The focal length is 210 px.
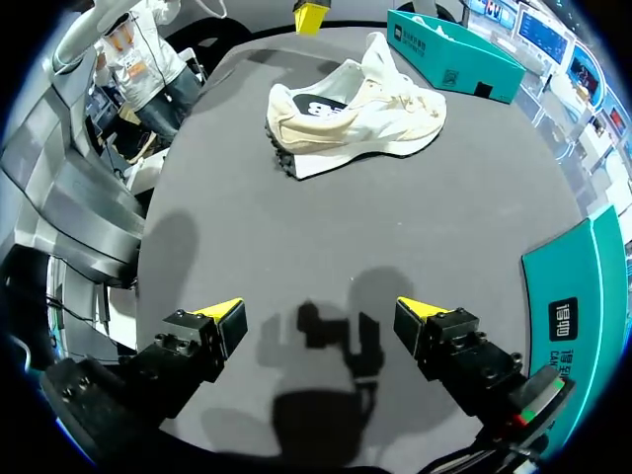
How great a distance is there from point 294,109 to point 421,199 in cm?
19.1

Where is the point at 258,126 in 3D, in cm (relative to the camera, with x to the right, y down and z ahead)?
(-11.3, -18.3, 33.8)

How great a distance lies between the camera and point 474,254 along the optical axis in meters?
0.214

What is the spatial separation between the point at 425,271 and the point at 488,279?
0.098m

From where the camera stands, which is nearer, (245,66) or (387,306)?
(387,306)

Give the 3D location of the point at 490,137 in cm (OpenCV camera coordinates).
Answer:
(34.0, -18.0, 28.6)

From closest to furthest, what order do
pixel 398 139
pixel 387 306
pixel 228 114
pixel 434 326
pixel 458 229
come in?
pixel 434 326 < pixel 387 306 < pixel 458 229 < pixel 398 139 < pixel 228 114

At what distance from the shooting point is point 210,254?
252 millimetres

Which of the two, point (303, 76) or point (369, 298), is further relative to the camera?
point (303, 76)

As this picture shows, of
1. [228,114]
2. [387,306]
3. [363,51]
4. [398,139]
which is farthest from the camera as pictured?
[363,51]

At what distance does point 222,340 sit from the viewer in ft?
0.250

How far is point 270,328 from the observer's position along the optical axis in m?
0.210

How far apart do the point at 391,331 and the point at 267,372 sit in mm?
146

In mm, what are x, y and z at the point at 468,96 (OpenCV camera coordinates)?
(367, -325, 342)

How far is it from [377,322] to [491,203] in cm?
24.2

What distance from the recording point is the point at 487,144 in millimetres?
280

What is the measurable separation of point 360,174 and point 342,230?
8.6cm

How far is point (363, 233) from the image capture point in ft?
0.795

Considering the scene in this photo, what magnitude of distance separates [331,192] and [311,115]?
10.1cm

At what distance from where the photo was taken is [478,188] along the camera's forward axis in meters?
0.248

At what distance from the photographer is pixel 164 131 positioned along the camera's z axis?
816 millimetres

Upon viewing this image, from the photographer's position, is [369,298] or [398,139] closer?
[369,298]

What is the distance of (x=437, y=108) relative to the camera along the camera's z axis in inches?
9.61
